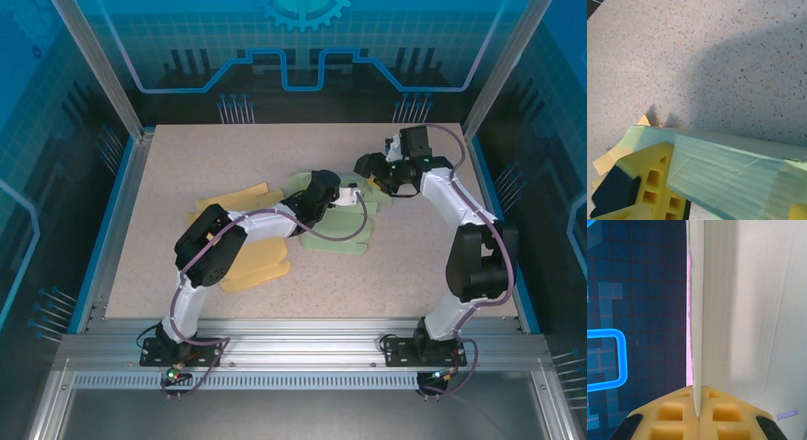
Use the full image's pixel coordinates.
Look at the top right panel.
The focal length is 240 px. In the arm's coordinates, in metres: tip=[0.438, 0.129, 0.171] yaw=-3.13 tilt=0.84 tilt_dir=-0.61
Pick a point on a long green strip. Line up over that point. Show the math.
Long green strip: at (727, 174)
Going straight down, the gripper lands at: (756, 199)
Offset right in the image ~ -0.019 m
Offset up in the image ~ 0.010 m
Image right, in the arm's axes = (cos(yaw), sin(yaw)) = (cos(-3.13), sin(-3.13)) = (-1.000, -0.012)
Image up, in the arm's axes = (-sin(yaw), cos(yaw)) = (0.012, -1.000)
Move = offset right * image right + offset up * image up = -0.019 * (-1.000, -0.012) + 0.010 * (0.012, -1.000) = (0.019, -0.010) m
Target = tip + move = (0.438, 0.129) + (0.019, -0.010) = (0.457, 0.119) m
Distance to move = sqrt(0.019**2 + (-0.010)**2) = 0.021 m
Lined up already (within 0.02 m)? 0.021 >= 0.02, so no
